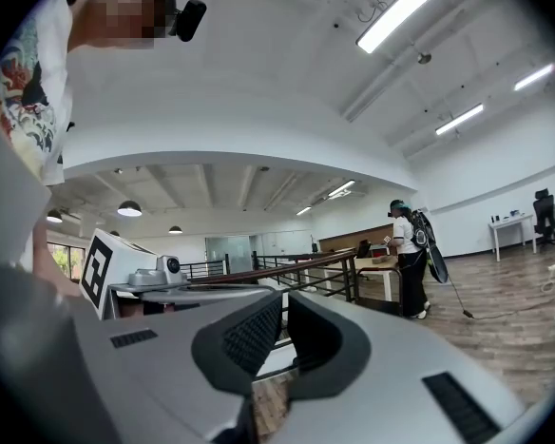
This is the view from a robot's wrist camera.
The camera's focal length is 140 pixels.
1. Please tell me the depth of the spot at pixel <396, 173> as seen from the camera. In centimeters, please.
The depth is 260.8 centimeters.
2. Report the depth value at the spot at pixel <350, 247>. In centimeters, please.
About 588.5 centimeters from the camera.
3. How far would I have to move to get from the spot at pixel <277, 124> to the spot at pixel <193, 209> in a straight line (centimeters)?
~623.1 centimeters
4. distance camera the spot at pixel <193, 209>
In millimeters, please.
Its depth is about 6339 millimeters.
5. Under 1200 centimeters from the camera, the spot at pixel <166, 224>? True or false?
True.
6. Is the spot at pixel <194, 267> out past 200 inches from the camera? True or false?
True.
